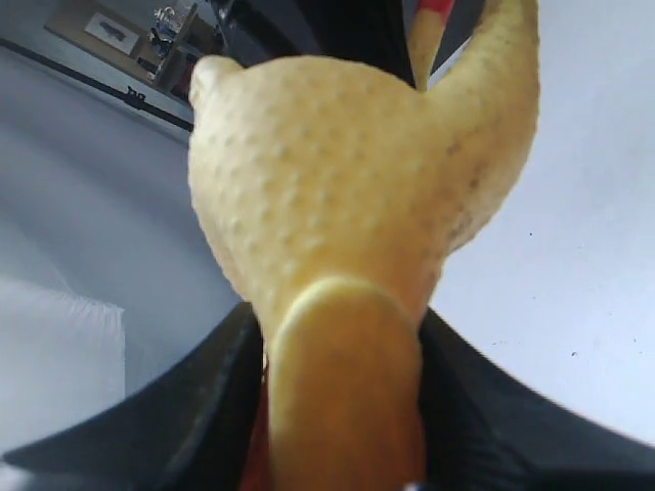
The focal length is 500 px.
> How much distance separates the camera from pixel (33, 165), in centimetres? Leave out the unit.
83.8
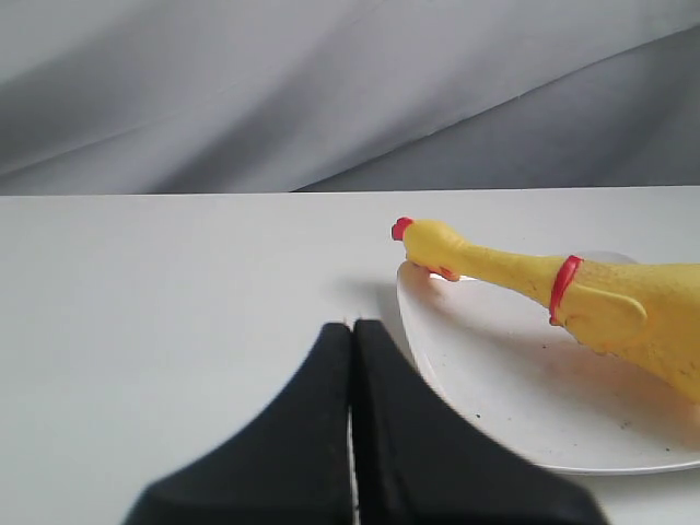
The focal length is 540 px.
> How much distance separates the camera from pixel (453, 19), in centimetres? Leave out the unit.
79.3
